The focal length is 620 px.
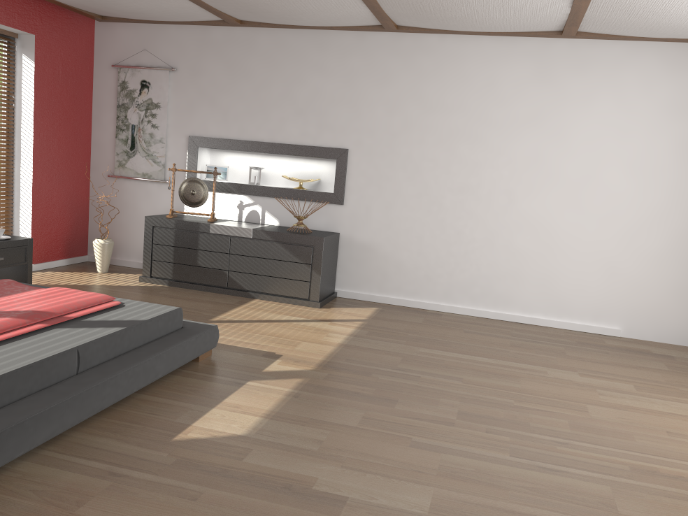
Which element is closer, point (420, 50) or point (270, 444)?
point (270, 444)

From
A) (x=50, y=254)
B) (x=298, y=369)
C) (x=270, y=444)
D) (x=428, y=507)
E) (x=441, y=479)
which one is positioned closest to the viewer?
(x=428, y=507)

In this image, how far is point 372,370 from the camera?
375 cm

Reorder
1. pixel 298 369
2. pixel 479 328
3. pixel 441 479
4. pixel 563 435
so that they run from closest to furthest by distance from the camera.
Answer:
pixel 441 479 < pixel 563 435 < pixel 298 369 < pixel 479 328

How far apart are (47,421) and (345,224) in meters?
3.65

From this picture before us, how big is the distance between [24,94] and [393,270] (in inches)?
144

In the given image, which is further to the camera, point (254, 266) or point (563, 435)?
point (254, 266)

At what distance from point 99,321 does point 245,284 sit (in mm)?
2291

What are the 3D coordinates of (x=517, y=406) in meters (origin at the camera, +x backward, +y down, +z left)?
(-3.37, 0.81, -0.95)

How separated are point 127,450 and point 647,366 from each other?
356cm

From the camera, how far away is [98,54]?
6174mm

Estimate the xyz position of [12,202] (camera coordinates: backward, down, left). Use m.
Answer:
(-5.63, -0.50, 3.00)

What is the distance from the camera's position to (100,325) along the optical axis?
10.2 feet

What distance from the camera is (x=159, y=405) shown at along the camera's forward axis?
297cm

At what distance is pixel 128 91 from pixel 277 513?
16.7ft

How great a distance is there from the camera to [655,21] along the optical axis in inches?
159

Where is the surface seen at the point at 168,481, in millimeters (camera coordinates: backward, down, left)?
(-2288, 822, 647)

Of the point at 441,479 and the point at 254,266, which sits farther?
the point at 254,266

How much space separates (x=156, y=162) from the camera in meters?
6.13

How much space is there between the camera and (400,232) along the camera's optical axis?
5.60 m

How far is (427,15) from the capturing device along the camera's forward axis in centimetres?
446

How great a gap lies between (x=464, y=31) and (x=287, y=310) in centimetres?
267

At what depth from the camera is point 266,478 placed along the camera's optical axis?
2369 millimetres
